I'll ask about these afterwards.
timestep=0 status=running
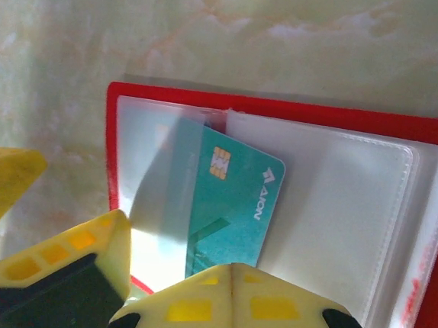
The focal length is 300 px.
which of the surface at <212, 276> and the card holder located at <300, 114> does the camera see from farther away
the card holder located at <300, 114>
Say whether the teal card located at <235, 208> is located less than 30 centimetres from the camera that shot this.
yes
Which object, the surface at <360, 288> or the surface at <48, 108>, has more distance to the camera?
the surface at <48, 108>
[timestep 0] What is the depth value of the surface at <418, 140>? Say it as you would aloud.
eight centimetres
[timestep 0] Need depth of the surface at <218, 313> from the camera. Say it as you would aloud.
six centimetres
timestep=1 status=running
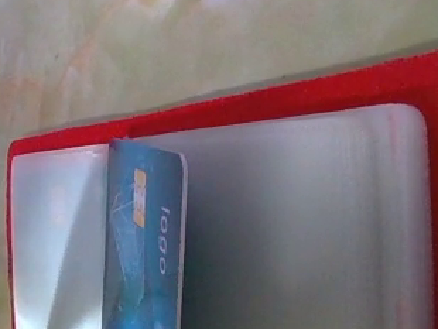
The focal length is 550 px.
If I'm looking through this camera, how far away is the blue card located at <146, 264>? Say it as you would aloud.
eleven centimetres
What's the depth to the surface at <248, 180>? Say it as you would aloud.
ten centimetres
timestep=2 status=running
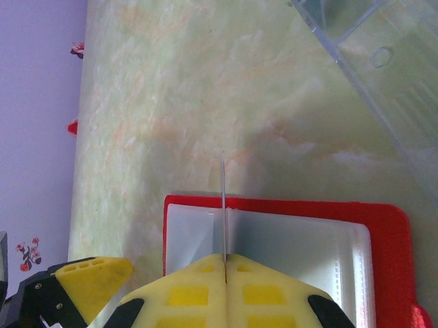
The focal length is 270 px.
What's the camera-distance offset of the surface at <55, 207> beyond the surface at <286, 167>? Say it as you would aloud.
forty-five centimetres
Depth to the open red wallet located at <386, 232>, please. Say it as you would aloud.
nine centimetres
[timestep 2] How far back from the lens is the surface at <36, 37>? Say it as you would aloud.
fifty-four centimetres
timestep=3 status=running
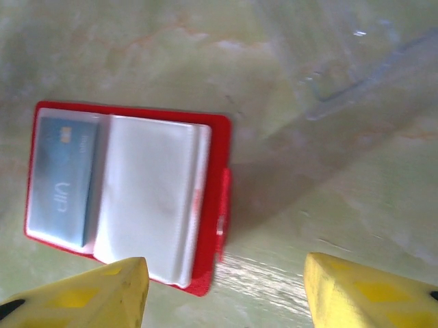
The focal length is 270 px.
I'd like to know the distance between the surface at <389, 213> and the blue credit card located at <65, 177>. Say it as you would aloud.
twenty centimetres
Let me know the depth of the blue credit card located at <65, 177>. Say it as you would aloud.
eighteen centimetres
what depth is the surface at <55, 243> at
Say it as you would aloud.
nineteen centimetres
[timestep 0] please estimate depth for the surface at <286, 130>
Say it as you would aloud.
ten centimetres
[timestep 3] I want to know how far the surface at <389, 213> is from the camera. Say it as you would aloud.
thirteen centimetres
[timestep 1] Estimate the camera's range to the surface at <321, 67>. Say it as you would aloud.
ten centimetres
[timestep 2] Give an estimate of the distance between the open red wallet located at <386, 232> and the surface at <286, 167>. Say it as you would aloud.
five centimetres
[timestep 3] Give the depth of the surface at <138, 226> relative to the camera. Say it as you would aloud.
seventeen centimetres
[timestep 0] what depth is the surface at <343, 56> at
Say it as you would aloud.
nine centimetres
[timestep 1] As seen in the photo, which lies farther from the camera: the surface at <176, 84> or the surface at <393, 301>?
the surface at <176, 84>
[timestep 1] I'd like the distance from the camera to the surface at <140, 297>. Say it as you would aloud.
eleven centimetres
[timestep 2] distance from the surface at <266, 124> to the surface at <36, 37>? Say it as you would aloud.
sixty-two centimetres
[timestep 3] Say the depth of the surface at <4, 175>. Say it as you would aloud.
twenty-two centimetres
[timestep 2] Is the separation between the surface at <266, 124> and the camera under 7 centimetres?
no
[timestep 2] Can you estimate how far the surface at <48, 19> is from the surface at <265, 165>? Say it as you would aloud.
sixty-four centimetres
